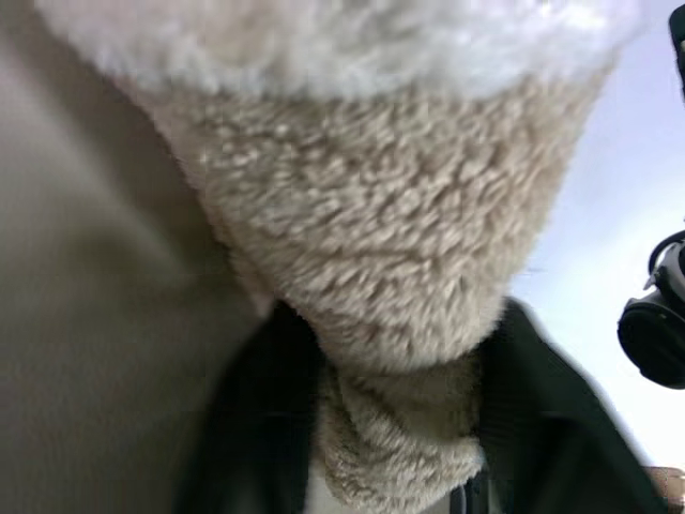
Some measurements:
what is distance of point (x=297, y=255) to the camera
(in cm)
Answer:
The distance between the lens and point (x=297, y=255) is 5.6cm.
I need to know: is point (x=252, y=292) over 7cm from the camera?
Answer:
yep
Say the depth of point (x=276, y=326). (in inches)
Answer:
Relative to the camera, point (x=276, y=326) sits at a depth of 3.0in.
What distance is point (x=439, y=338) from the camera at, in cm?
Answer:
Along the camera's viewing axis, point (x=439, y=338) is 6.2cm out.
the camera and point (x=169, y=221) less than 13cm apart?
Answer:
yep
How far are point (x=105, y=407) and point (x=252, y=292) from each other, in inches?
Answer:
The 3D distance between point (x=105, y=407) and point (x=252, y=292) comes to 1.4in.
